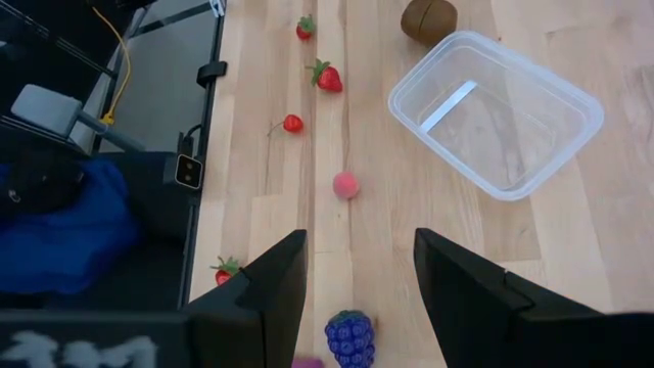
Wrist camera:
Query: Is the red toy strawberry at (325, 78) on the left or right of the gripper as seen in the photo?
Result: left
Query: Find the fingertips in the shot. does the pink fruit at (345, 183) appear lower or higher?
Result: higher
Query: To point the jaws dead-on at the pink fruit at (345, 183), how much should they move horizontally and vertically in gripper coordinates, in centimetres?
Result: right 0.9 centimetres, then down 7.7 centimetres
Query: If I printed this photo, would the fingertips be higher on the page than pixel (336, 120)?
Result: no
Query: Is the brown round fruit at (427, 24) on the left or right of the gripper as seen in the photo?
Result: right
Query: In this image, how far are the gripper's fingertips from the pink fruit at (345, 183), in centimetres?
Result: 27.7 centimetres
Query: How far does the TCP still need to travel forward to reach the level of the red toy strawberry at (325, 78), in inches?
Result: 14.2 inches
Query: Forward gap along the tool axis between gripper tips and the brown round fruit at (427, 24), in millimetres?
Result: 332 millimetres
